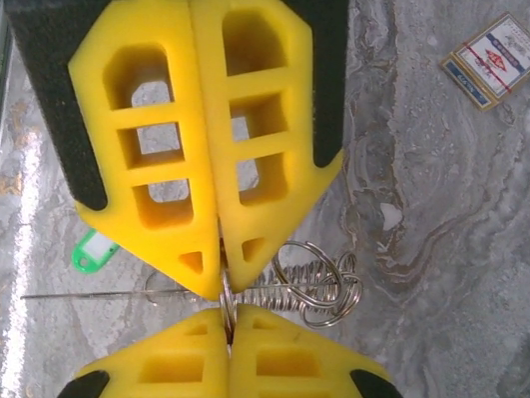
[request] If I put my fingers on the left side of the red-and-white card at pixel (491, 60), from the camera's view, are they between the red-and-white card at pixel (491, 60) and the green key tag at pixel (94, 250)?
[A] yes
[B] no
[reply] A
[request] After turning the printed photo 360 degrees, which side of the red-and-white card at pixel (491, 60) is the green key tag at pixel (94, 250) on, right or left?
[A] right
[B] left
[reply] B
